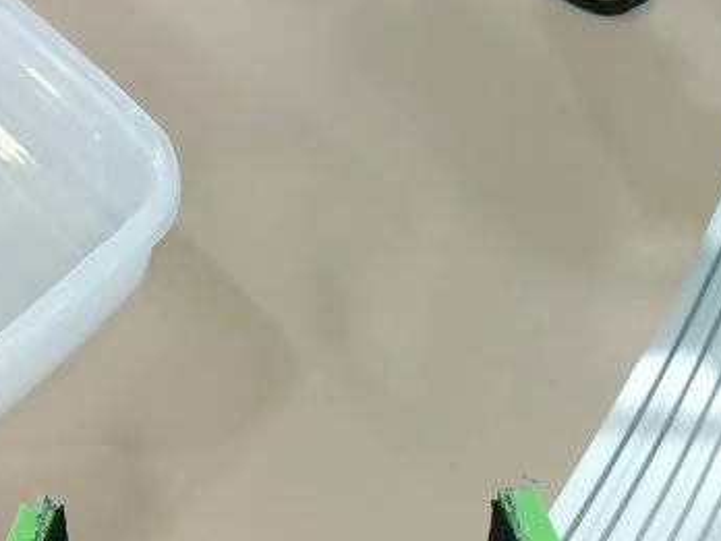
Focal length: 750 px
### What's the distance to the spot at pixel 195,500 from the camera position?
39.3 centimeters from the camera.

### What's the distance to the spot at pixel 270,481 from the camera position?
40.7 centimeters from the camera.

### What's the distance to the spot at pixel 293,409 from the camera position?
42.8 centimeters from the camera.

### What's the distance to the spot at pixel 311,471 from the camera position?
41.5 centimeters from the camera.

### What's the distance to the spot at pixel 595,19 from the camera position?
63.9 centimeters from the camera.

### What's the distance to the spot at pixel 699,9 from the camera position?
69.4 centimeters from the camera.

